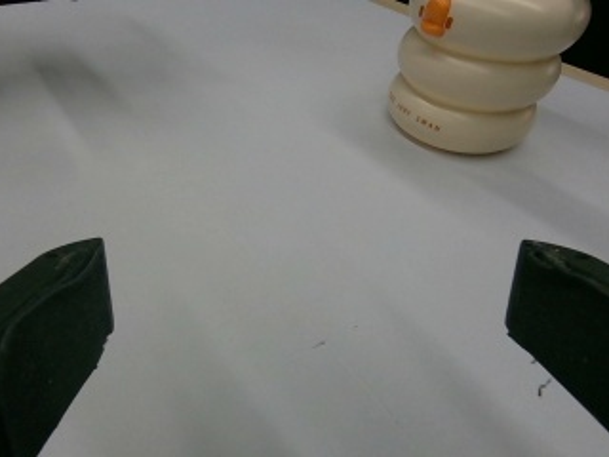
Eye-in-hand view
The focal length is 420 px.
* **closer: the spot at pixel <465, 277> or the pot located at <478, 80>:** the spot at pixel <465, 277>
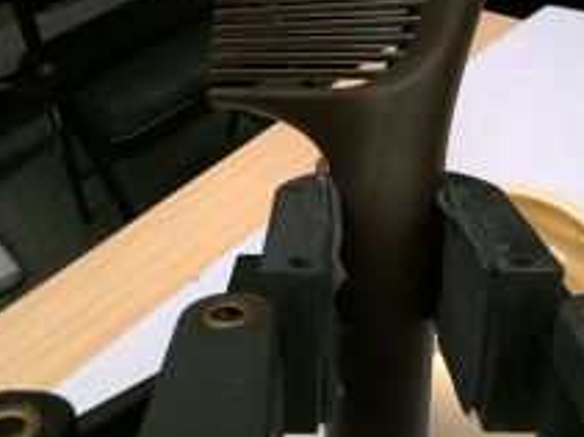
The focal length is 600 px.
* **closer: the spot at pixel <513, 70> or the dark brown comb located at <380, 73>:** the dark brown comb located at <380, 73>
